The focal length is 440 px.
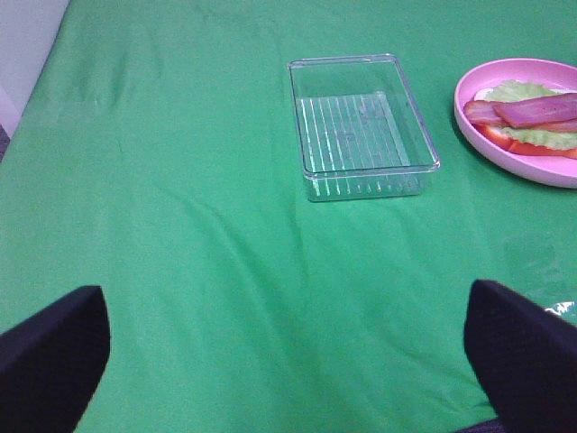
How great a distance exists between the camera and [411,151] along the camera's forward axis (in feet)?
1.63

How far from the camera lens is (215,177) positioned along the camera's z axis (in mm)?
485

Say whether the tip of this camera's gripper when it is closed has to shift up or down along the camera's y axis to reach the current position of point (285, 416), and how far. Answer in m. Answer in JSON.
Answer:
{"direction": "down", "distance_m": 0.131}

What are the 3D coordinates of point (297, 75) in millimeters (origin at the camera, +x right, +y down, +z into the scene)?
(13, -151, 553)

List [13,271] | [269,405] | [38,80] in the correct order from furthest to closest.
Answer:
[38,80], [13,271], [269,405]

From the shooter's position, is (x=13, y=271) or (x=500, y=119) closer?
(x=13, y=271)

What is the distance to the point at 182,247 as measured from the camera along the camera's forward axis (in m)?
0.43

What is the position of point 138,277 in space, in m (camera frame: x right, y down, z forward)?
(-0.135, 0.073, 0.406)

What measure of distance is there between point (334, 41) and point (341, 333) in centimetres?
45.0

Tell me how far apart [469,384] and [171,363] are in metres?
0.23

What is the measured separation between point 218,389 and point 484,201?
31.7 cm

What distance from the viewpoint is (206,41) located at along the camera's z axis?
2.160ft

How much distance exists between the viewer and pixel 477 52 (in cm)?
63.8

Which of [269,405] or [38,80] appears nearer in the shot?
[269,405]

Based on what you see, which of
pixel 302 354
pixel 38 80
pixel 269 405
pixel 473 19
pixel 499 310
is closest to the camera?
pixel 499 310

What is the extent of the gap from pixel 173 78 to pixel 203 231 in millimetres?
262

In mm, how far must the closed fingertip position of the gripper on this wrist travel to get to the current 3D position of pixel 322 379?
254

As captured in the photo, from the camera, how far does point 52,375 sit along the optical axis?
0.09m

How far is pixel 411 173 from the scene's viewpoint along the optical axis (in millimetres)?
442

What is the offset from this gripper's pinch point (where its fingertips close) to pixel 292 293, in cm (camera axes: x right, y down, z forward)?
(0.5, 5.4, 27.4)

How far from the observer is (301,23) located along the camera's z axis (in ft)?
2.27

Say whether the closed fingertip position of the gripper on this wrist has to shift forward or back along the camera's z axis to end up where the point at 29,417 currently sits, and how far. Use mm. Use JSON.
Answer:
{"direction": "back", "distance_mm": 35}

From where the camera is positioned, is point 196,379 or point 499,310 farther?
point 196,379

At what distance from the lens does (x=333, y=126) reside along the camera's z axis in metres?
0.54

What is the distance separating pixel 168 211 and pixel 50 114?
22.7 cm

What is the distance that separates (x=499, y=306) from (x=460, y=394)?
28.1 centimetres

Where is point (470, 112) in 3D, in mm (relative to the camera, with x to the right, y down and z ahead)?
(209, -96, 511)
